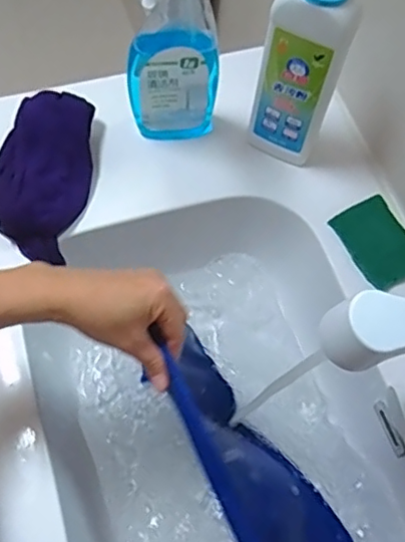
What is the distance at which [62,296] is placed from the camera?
1.453 ft

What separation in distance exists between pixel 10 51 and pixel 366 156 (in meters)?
1.85

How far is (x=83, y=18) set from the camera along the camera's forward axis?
2148mm

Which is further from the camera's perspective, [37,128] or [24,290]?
[37,128]

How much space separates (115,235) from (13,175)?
125mm

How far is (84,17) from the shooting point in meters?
2.15

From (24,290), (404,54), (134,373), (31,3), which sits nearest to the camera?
(24,290)

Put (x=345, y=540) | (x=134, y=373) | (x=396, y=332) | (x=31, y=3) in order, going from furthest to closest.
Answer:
(x=31, y=3) > (x=134, y=373) > (x=345, y=540) > (x=396, y=332)

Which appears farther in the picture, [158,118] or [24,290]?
[158,118]

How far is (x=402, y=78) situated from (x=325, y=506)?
54.4 centimetres

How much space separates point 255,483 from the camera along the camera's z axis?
22.25 inches

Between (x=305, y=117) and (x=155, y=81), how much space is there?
0.526 ft

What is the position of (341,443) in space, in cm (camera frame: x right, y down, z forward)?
(15.2, 18.9, 65.1)

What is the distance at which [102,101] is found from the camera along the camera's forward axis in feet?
2.28

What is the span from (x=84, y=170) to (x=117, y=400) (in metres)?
0.26

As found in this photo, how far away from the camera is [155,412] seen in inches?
26.78

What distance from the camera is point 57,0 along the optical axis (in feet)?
6.93

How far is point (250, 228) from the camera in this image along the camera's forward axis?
742 millimetres

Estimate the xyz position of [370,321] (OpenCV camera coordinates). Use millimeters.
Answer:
(104, 31, 369)

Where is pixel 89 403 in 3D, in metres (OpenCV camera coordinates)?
(-0.127, 0.149, 0.666)

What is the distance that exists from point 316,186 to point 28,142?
320 millimetres

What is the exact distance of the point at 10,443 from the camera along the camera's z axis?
544mm

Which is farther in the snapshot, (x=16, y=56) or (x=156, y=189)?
(x=16, y=56)
